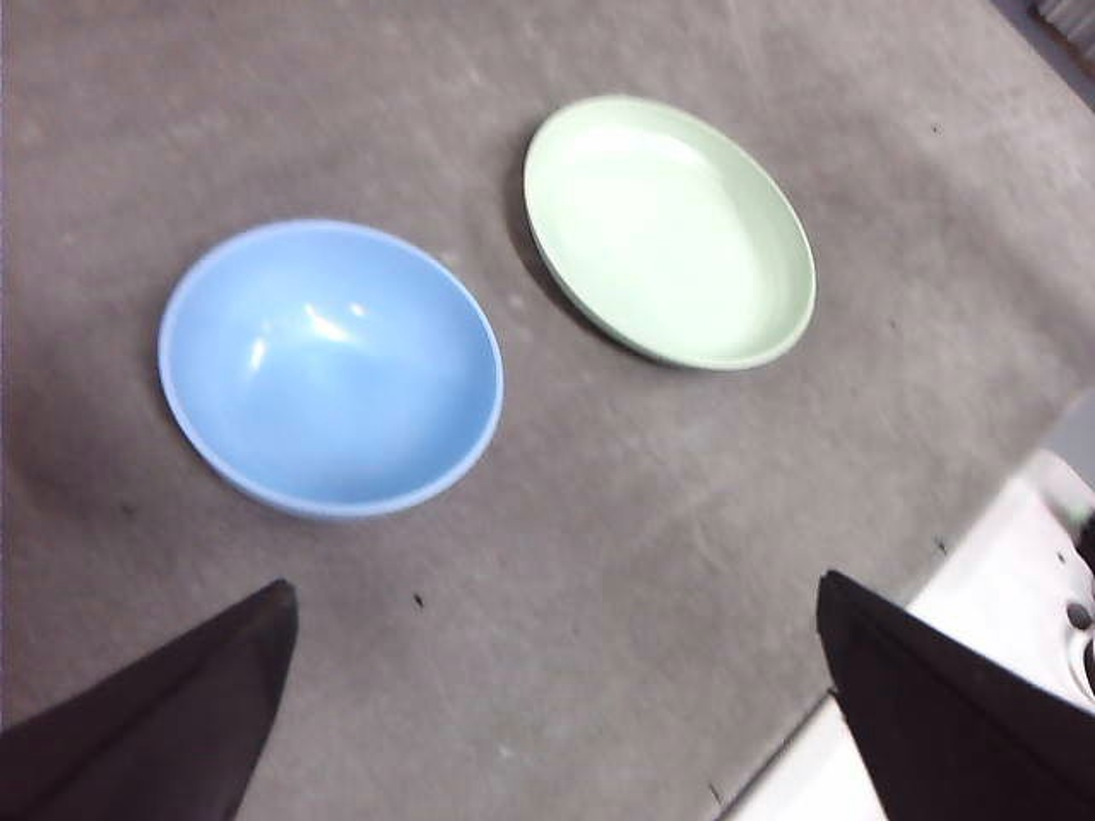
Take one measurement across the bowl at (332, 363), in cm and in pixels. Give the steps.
Actual size ≈ 13.7 cm
Opposite edges: (158, 368), (502, 368)
Apparent size = 502 − 158 = 344 px
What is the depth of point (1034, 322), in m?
0.62
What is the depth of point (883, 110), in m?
0.69
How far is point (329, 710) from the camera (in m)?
0.31
